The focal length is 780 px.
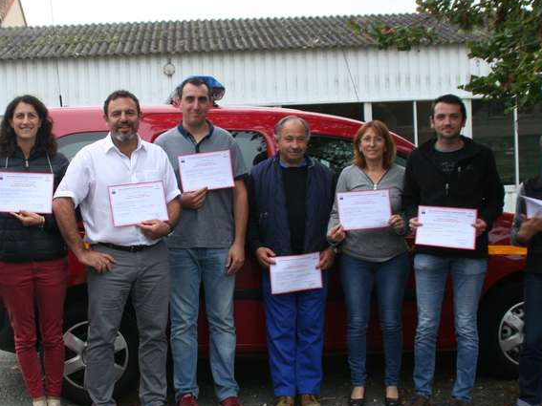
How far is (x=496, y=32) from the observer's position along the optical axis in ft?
17.5

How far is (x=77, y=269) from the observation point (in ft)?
16.4

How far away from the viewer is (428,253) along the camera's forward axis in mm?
4925

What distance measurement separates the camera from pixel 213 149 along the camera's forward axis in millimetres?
4907

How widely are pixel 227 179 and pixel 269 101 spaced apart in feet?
32.8

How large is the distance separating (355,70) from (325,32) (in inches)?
65.5

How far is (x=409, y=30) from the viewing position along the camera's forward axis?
5.66 m

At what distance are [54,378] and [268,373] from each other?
1.84m

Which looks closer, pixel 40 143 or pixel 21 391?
pixel 40 143

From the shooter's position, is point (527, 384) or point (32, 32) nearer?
point (527, 384)

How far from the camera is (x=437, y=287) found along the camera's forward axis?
4.97 m

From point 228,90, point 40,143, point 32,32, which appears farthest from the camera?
point 32,32

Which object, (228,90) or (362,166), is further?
(228,90)

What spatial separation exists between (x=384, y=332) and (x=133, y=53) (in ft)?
34.9

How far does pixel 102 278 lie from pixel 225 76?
1049 centimetres

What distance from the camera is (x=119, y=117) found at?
4508mm

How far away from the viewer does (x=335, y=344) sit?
548cm

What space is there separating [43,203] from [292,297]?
5.53 ft

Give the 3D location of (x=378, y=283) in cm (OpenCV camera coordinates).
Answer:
(68, 51, 511)

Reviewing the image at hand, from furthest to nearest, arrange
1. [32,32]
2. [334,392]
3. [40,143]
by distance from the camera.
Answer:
1. [32,32]
2. [334,392]
3. [40,143]

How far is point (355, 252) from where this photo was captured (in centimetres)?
503

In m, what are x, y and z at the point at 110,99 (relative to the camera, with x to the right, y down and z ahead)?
(-0.96, -0.62, 4.62)

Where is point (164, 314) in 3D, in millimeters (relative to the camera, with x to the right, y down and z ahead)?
(-650, 684, 4791)
